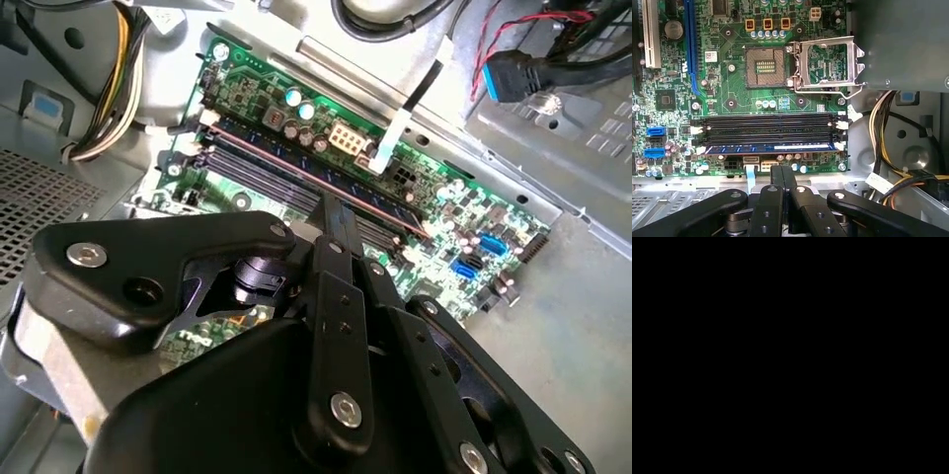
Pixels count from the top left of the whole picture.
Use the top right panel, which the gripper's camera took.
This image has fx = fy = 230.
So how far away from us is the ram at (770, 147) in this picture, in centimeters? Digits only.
23.3
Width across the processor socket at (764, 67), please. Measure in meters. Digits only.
0.041
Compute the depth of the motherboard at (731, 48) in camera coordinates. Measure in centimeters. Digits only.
24.2
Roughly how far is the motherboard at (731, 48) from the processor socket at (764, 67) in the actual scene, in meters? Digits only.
0.040
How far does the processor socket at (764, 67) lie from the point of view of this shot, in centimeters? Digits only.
24.2
